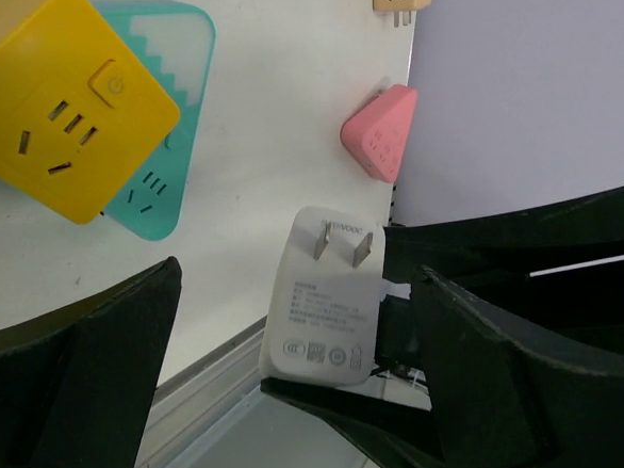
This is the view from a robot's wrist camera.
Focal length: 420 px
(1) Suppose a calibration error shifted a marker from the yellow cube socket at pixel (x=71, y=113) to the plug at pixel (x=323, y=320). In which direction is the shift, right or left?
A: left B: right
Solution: B
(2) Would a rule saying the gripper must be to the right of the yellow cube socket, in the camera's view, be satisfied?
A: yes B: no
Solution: A
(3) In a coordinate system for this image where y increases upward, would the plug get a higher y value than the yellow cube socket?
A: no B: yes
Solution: A
